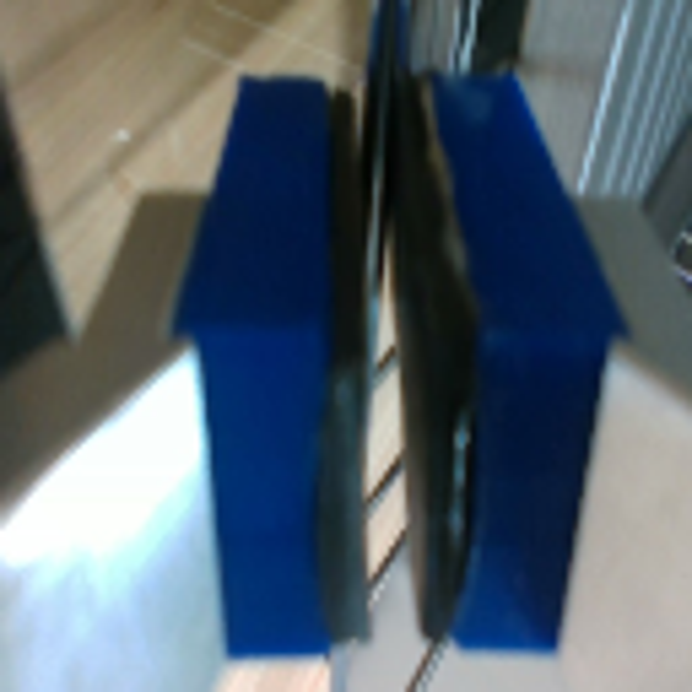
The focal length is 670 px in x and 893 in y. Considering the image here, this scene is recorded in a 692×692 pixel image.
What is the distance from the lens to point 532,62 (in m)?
0.277

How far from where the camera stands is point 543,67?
0.276 metres

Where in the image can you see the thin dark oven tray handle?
(381, 164)
